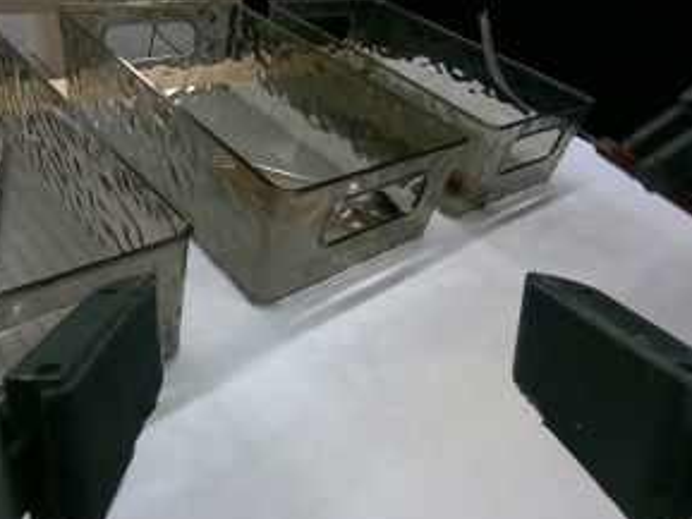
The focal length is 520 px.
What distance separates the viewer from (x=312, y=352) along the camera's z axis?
26.5 cm

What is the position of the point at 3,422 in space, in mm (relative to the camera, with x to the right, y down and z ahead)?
(-45, 21, 63)

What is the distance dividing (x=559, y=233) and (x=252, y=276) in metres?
0.264

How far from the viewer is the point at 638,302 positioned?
375mm

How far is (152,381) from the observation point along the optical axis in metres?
0.090

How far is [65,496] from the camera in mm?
63

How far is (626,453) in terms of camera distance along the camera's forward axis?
0.078 m

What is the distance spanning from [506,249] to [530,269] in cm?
2.2

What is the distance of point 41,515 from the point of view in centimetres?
6.4

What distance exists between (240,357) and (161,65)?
30.2 centimetres

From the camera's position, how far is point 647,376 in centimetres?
7.4

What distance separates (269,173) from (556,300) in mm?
316

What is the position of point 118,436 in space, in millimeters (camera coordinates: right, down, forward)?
(-34, 27, 75)

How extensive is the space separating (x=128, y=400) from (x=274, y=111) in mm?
403

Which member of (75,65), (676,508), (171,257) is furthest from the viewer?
(75,65)

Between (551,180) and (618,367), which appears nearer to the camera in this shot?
(618,367)

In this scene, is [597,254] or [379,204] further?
[597,254]

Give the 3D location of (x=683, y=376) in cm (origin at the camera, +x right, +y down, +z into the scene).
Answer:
(4.2, 1.5, 6.9)

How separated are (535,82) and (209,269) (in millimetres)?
348

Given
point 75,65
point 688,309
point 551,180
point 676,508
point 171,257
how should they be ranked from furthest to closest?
1. point 551,180
2. point 688,309
3. point 75,65
4. point 171,257
5. point 676,508

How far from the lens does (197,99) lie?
1.489 feet

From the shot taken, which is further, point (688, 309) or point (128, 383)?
point (688, 309)

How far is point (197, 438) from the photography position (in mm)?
212
